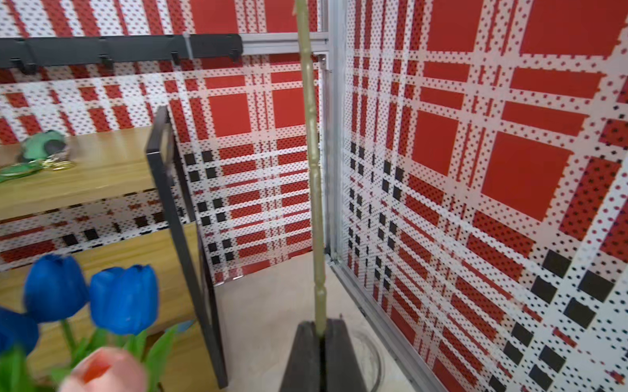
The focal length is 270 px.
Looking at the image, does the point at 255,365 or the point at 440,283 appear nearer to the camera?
the point at 440,283

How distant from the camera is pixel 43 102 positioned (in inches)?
15.04

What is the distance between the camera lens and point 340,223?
0.680 m

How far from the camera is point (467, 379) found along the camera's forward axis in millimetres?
406

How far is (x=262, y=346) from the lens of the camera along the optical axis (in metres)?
0.477

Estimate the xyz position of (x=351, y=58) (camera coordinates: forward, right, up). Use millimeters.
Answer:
(486, 70, 238)

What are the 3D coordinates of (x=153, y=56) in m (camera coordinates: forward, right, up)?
(0.378, -0.229, 0.185)

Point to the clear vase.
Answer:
(374, 354)

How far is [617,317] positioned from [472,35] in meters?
0.281

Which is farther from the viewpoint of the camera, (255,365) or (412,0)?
(255,365)

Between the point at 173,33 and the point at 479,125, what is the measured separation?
447 mm

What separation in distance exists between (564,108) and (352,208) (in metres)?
0.423

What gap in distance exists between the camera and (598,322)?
0.780 feet

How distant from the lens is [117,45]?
0.357m

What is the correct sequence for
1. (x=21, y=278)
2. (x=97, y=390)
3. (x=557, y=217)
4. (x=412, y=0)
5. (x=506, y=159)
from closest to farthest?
(x=97, y=390), (x=557, y=217), (x=506, y=159), (x=412, y=0), (x=21, y=278)

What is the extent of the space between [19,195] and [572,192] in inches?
19.07

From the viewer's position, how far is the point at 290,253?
695mm

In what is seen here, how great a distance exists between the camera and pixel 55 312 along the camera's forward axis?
0.640ft
